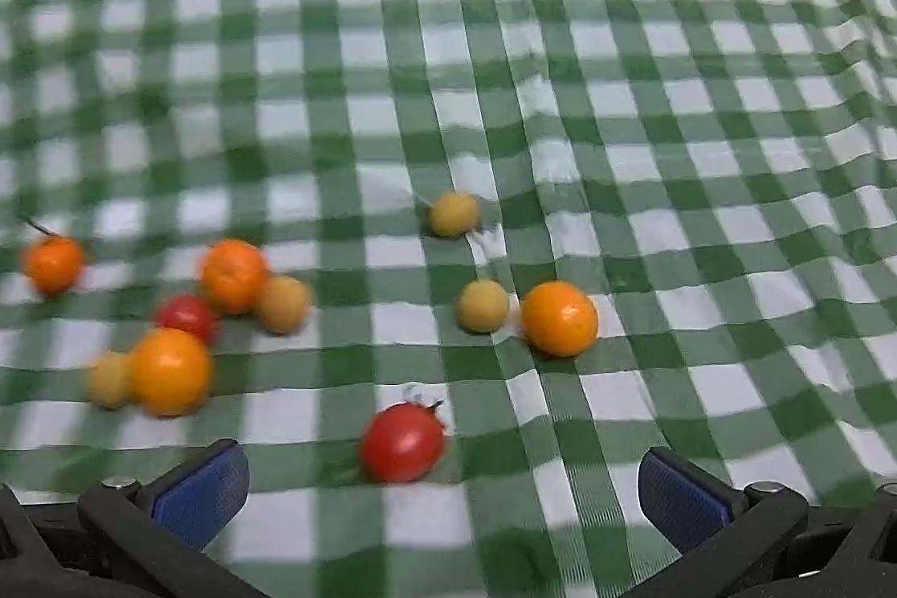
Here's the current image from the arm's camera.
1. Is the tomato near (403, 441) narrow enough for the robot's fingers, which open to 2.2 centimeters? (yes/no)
No
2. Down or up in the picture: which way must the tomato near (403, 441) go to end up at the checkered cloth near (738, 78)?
Up
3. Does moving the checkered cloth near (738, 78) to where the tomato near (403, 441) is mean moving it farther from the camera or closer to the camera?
Closer
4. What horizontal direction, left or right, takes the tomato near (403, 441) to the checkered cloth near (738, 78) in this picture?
Right
